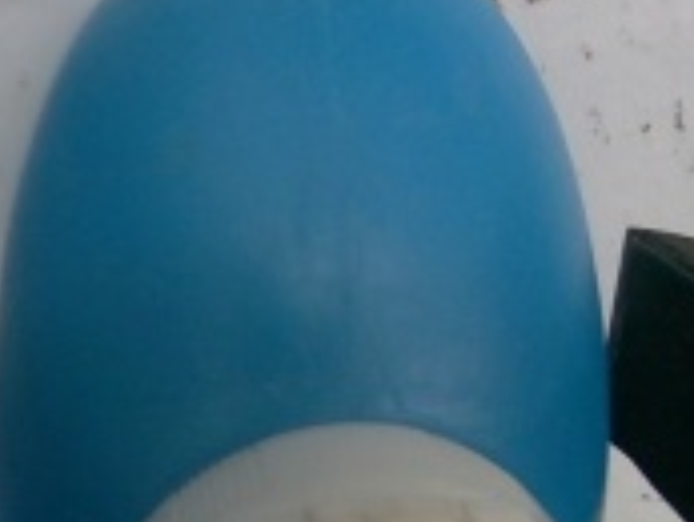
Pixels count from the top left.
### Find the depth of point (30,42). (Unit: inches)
Point (30,42) appears at a camera distance of 8.1in.

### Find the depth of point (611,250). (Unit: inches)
Point (611,250) appears at a camera distance of 10.2in.

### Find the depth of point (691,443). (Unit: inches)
Point (691,443) appears at a camera distance of 3.8in.

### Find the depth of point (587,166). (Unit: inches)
Point (587,166) appears at a camera distance of 9.8in.

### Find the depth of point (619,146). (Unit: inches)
Point (619,146) appears at a camera distance of 9.8in.

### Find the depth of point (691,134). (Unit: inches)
Point (691,134) appears at a camera distance of 10.0in.

